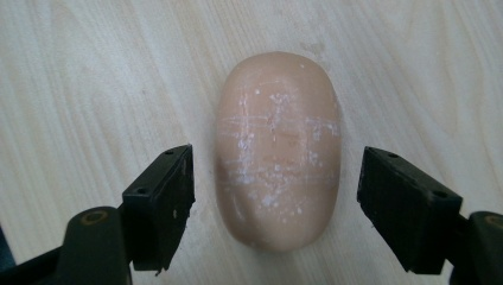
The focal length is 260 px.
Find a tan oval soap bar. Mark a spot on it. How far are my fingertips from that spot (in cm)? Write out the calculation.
Where the fingertips would meet: at (271, 157), depth ≈ 11.2 cm
Tan oval soap bar: at (278, 134), depth ≈ 10.8 cm
Ahead = object depth − fingertip depth = 10.8 − 11.2 = -0.4 cm
Right of the fingertips ≈ 0.3 cm
Down from the fingertips ≈ -1.0 cm
Total distance = √(ahead² + right² + down²) = √((-0.4)² + 0.3² + (-1.0)²) = 1.1 cm
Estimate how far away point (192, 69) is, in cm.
13.5
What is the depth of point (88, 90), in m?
0.135
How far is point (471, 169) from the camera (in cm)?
13.7
